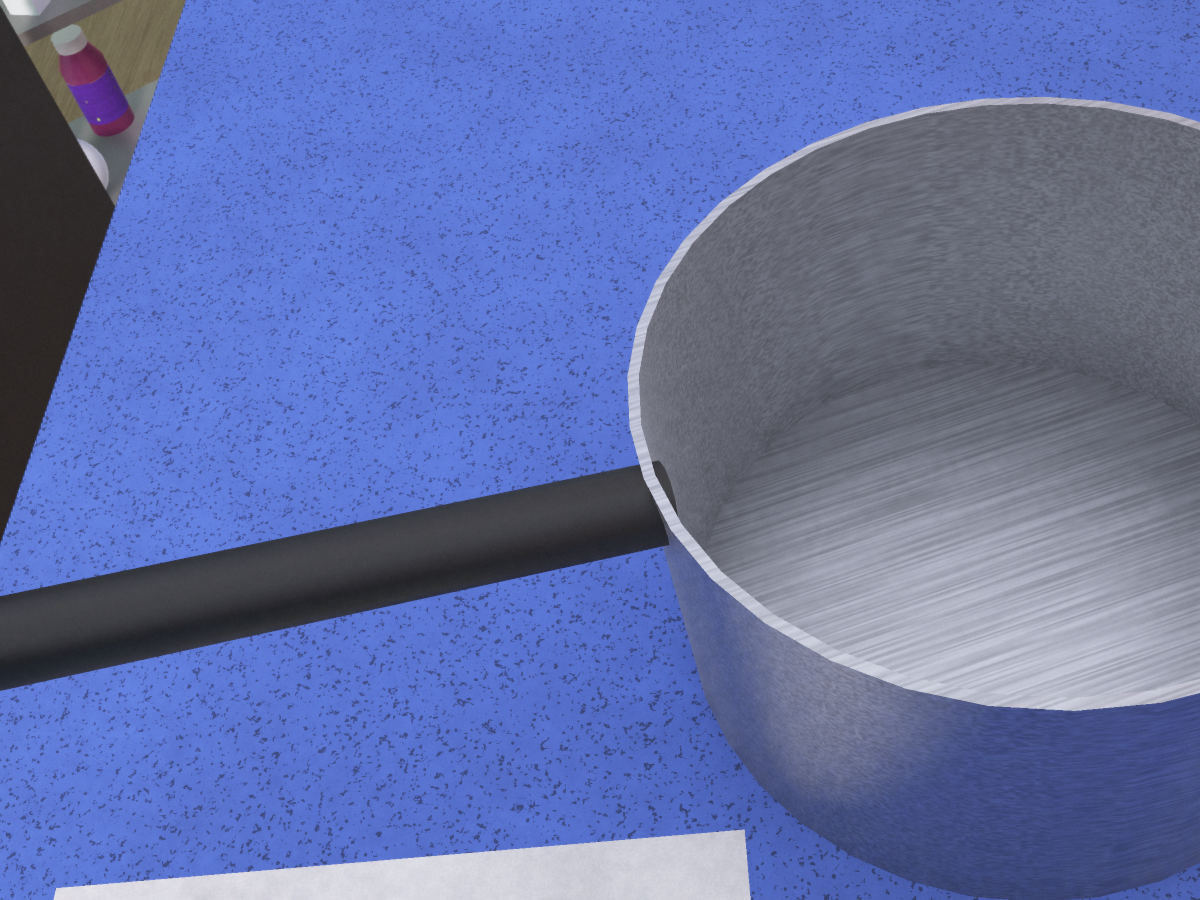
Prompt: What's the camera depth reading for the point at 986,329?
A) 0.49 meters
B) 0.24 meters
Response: A

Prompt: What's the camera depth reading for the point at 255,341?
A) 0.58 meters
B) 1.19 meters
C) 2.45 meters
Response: A

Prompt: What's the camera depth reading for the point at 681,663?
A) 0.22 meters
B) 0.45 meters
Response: B

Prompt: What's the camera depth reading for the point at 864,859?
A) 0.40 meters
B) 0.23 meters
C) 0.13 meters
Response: A

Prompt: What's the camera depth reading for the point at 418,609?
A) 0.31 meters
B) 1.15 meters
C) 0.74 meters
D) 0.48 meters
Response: D

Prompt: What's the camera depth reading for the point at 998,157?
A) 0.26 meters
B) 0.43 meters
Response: B

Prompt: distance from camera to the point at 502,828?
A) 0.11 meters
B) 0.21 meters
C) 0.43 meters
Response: C

